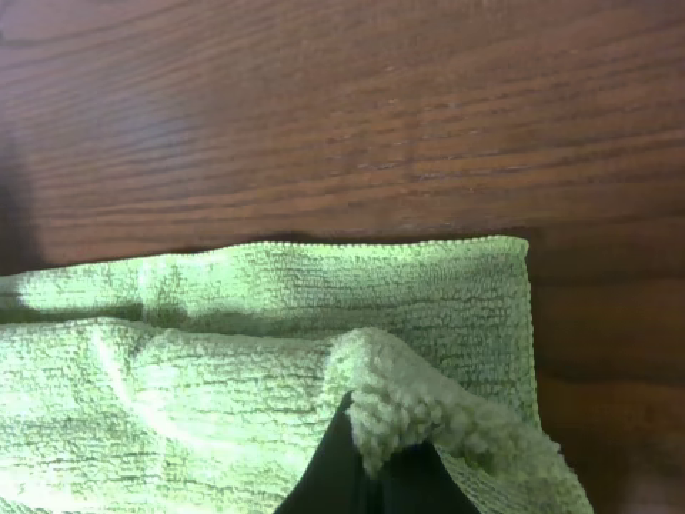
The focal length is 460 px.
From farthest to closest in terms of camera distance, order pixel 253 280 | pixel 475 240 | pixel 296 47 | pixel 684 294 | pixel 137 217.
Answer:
1. pixel 137 217
2. pixel 296 47
3. pixel 253 280
4. pixel 475 240
5. pixel 684 294

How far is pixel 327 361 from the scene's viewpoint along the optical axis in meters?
0.138

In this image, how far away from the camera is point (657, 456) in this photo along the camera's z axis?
10.9 centimetres

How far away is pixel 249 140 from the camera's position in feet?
0.656

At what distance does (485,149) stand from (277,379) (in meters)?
0.098

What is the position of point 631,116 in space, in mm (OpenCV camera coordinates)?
(83, -40, 127)

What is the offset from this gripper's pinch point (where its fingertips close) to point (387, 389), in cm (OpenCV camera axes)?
(0.3, -1.0, -1.1)

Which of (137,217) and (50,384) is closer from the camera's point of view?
(50,384)

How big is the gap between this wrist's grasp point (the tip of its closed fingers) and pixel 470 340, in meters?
0.050

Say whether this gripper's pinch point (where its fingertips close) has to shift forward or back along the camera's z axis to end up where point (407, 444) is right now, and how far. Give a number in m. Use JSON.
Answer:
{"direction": "back", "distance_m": 0.023}

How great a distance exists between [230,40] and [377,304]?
0.151 metres

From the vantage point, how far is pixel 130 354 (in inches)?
6.91

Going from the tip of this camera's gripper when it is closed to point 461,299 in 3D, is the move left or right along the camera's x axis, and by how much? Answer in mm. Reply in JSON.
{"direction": "right", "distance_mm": 30}

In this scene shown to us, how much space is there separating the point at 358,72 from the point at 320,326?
98mm

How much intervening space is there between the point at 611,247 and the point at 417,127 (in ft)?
0.243

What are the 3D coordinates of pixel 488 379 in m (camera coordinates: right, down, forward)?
(0.041, 0.034, 0.128)

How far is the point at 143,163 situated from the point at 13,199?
116 millimetres

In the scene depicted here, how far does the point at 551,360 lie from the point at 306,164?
0.112 m

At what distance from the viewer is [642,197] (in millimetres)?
121

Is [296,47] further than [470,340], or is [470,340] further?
[296,47]

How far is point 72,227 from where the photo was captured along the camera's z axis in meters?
0.251

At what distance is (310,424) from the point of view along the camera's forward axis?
13.4 cm

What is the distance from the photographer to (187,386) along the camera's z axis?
6.15 inches

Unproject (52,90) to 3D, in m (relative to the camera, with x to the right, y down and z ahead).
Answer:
(-0.179, -0.103, 0.293)

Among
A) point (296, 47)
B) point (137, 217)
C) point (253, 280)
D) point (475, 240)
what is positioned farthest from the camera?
point (137, 217)

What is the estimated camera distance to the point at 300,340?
6.07 inches

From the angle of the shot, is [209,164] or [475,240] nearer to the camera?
[475,240]
